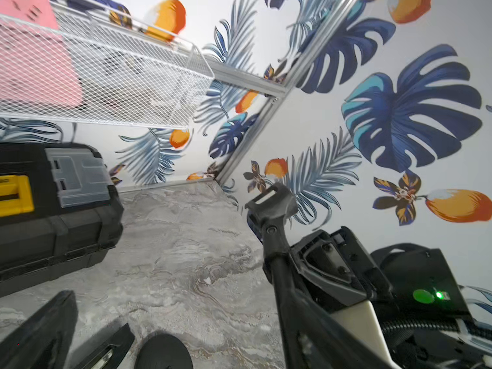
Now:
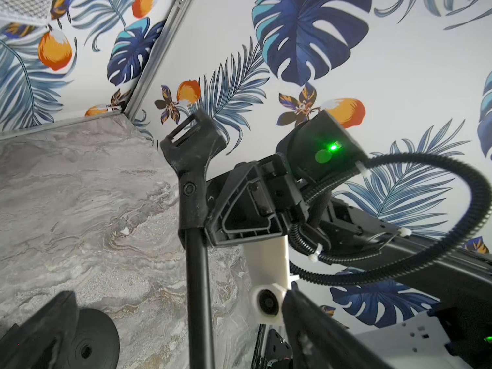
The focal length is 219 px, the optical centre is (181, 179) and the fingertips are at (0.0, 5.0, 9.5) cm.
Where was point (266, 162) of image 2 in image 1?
[337, 234]
